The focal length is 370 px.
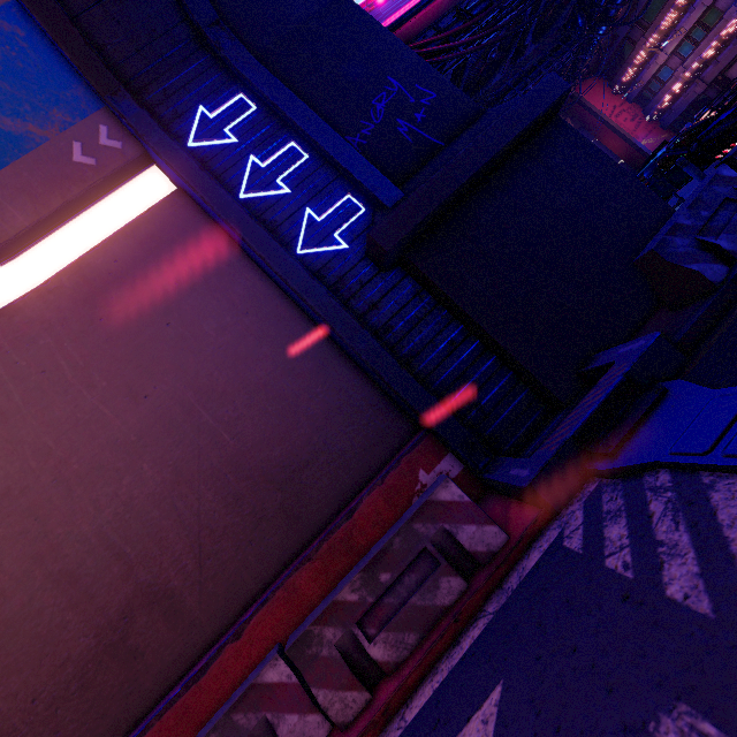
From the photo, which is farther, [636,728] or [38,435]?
[38,435]

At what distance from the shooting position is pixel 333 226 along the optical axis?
20.6ft

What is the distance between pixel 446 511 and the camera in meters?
4.10

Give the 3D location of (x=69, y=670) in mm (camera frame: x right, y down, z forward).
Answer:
(-3975, 4021, 4902)

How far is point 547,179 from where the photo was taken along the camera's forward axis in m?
6.17

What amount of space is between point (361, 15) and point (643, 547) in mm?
9715

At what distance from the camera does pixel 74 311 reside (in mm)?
6293

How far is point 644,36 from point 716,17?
541 cm

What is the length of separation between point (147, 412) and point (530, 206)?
280 inches

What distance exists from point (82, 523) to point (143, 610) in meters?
1.55

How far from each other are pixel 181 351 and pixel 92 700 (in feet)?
16.0

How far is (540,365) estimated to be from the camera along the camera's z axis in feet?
18.1

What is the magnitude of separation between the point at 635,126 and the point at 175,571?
2167 inches

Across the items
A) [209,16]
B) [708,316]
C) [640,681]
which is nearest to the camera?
[640,681]

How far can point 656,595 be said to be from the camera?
7.61ft

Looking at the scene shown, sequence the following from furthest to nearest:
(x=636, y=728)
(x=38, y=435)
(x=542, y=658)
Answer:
1. (x=38, y=435)
2. (x=542, y=658)
3. (x=636, y=728)

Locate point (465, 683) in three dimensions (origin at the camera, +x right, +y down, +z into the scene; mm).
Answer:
(794, 2569, 3006)

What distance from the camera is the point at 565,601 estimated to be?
286cm

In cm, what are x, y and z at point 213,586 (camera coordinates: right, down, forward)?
(-227, 320, 540)

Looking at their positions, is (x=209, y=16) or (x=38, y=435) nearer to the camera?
(x=38, y=435)

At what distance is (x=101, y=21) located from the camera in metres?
6.07

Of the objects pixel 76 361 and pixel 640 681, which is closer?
pixel 640 681

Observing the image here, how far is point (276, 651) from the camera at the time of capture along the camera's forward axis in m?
4.01
